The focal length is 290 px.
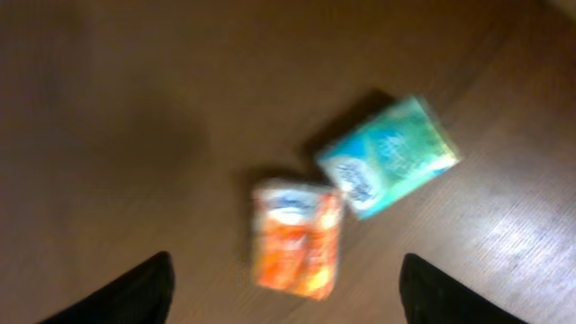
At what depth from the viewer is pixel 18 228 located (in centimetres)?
23.9

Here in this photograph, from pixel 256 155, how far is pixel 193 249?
91 millimetres

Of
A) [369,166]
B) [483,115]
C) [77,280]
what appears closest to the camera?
[369,166]

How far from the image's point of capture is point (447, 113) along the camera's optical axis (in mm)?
215

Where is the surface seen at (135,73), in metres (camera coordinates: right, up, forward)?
(-0.117, 0.068, 0.226)

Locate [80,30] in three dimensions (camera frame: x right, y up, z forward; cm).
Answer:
(-16.0, 10.2, 22.6)

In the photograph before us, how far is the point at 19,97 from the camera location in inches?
9.12

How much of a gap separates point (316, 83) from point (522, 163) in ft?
0.538

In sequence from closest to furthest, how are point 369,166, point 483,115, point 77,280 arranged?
point 369,166, point 483,115, point 77,280

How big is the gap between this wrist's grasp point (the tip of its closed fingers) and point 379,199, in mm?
117

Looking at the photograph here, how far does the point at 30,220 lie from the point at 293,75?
0.804 ft

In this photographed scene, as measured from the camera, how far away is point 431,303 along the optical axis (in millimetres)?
75

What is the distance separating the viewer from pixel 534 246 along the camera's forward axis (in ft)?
0.712

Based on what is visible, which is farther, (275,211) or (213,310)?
(213,310)

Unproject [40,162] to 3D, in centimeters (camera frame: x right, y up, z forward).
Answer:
(-19.8, -0.1, 23.4)

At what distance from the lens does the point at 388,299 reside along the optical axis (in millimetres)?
225

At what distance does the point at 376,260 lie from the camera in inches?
8.82

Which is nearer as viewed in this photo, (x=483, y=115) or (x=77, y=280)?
(x=483, y=115)

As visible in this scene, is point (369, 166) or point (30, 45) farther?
point (30, 45)

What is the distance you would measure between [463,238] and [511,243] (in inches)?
1.42

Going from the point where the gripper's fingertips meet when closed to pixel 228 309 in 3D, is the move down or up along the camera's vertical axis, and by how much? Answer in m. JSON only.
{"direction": "down", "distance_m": 0.084}

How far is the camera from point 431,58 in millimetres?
214

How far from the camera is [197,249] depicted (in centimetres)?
23.2

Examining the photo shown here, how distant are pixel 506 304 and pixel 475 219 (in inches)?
2.77

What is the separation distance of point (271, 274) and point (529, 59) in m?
0.241

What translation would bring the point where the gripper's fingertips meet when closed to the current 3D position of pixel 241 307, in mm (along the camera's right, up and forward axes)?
(-35, -82, 137)

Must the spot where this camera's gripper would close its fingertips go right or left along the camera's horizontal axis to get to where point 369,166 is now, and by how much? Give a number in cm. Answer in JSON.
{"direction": "right", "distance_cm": 5.6}
